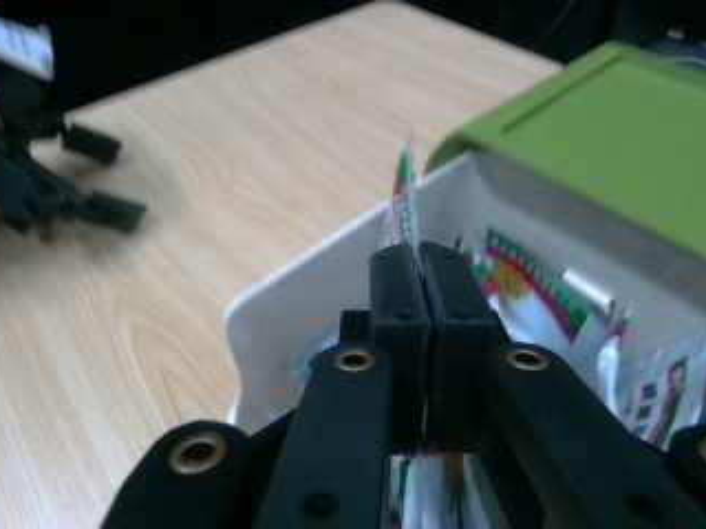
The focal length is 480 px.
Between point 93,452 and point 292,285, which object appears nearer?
point 292,285

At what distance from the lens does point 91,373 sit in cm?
27.1

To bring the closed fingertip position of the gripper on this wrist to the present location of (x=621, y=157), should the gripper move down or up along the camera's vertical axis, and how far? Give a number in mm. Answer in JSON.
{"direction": "up", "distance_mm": 48}

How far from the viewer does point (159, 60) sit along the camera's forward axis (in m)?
0.716

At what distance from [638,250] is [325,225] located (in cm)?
21.0

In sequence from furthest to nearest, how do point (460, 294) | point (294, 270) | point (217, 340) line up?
point (217, 340) → point (294, 270) → point (460, 294)

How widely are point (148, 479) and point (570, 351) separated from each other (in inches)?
7.28

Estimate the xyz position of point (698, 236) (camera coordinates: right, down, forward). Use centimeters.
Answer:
(11.1, -0.9, 15.0)

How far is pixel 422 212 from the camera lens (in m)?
0.203

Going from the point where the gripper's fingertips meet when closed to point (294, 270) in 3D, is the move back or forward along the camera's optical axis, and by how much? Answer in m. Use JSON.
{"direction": "forward", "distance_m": 0.056}

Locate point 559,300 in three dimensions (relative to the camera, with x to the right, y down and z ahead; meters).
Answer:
(0.088, 0.016, 0.201)

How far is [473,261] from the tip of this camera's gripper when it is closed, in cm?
13.1

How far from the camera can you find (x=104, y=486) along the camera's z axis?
23.0cm

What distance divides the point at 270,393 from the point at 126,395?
113mm

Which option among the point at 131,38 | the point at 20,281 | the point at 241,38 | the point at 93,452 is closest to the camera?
the point at 93,452

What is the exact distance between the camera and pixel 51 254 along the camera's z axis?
334 mm

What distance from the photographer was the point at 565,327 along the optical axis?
0.657ft

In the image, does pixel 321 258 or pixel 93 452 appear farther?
pixel 93 452

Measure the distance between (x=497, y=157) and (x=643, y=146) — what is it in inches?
2.25

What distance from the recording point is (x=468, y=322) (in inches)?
3.11

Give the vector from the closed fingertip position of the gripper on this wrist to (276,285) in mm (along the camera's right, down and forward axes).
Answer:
(-38, 1, 54)

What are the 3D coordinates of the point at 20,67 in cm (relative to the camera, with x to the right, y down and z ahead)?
(-19.1, -11.4, 28.0)

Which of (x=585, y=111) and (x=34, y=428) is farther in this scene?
(x=34, y=428)

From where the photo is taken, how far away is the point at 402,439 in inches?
3.27

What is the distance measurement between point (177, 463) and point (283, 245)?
27.7 centimetres

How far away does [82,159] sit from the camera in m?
0.405

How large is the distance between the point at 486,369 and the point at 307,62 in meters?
0.496
